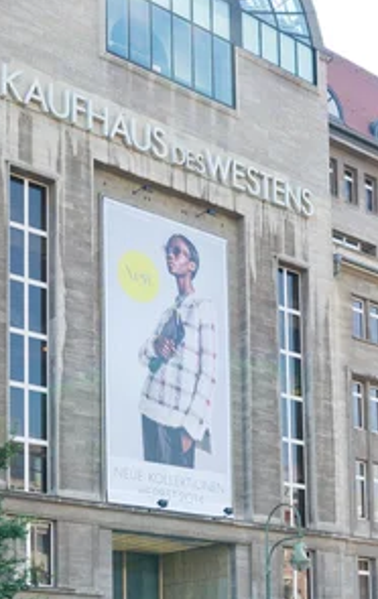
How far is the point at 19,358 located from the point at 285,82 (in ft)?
58.8

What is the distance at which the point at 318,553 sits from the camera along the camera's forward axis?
5502 centimetres

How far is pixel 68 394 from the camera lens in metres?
46.9

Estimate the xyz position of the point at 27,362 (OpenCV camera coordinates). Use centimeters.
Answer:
(-500, 195, 4659)

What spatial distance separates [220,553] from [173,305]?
8.70 metres

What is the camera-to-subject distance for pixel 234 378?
5324 centimetres

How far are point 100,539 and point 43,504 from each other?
250cm

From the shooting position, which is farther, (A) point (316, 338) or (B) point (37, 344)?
(A) point (316, 338)

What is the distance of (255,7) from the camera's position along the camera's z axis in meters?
57.9

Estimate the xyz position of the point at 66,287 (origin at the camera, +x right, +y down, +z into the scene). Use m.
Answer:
(-3.90, -0.39, 47.80)

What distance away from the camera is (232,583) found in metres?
51.3

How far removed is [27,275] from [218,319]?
335 inches

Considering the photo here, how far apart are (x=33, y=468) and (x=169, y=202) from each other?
37.6 ft

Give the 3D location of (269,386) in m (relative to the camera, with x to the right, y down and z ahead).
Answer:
(2.90, 3.15, 54.47)

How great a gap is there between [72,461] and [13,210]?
811cm

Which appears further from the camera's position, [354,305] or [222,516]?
[354,305]

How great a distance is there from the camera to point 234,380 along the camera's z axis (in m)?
53.2

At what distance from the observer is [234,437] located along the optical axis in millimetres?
52766

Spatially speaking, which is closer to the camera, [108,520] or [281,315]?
[108,520]

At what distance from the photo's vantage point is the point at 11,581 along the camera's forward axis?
36.3 m

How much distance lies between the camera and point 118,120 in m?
50.3
